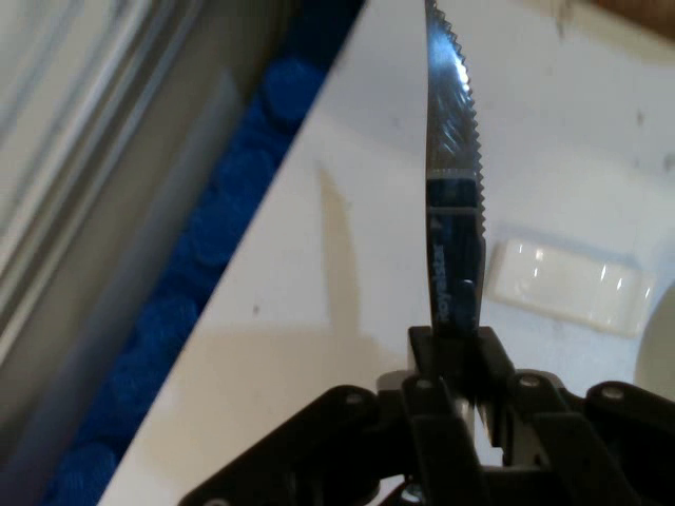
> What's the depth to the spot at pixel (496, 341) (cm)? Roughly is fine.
17 cm
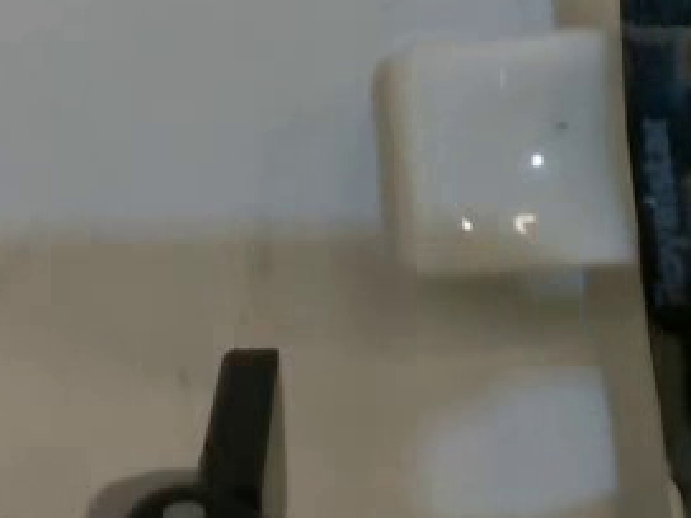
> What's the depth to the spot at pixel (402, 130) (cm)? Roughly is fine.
20 cm
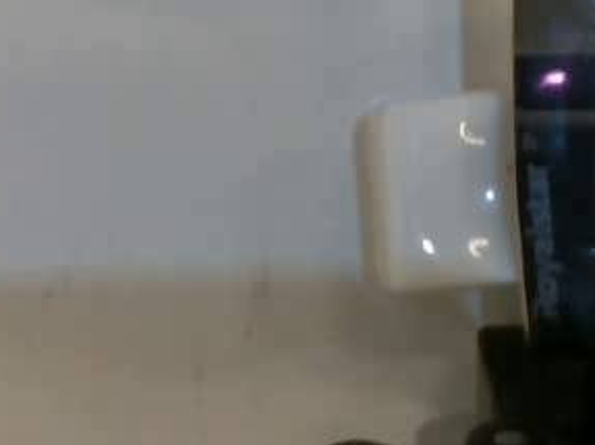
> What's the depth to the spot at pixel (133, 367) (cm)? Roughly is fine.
22 cm
